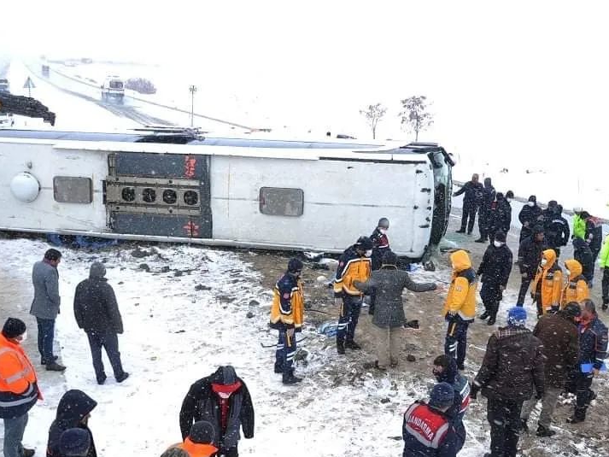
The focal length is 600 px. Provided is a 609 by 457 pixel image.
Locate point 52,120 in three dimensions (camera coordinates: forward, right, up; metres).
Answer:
(20.05, -7.97, 3.44)

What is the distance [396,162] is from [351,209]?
137 cm

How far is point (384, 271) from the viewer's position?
26.1ft

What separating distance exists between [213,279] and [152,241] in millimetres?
2519

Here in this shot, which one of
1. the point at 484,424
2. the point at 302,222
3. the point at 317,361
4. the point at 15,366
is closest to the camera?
the point at 15,366

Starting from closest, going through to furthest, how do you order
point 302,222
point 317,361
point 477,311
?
1. point 317,361
2. point 477,311
3. point 302,222

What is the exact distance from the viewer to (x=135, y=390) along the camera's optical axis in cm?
786

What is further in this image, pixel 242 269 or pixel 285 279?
pixel 242 269

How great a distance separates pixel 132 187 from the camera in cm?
1346

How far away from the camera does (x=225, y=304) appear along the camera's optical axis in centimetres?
1084

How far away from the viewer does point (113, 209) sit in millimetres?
13665

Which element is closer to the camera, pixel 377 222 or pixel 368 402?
pixel 368 402

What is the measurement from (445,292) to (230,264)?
178 inches

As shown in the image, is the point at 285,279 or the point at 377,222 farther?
the point at 377,222

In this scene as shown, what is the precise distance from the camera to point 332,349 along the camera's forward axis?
29.7 ft

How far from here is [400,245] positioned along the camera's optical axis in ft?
41.2

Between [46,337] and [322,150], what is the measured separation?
664cm

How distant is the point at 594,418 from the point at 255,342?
4.91m

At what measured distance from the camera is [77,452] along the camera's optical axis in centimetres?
394

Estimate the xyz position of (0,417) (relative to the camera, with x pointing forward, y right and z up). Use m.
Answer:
(5.95, -2.87, -1.80)

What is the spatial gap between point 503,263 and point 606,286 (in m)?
3.07

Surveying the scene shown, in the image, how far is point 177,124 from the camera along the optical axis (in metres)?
45.2

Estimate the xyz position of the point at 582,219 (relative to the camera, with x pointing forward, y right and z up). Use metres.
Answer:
(12.29, 5.91, 0.19)
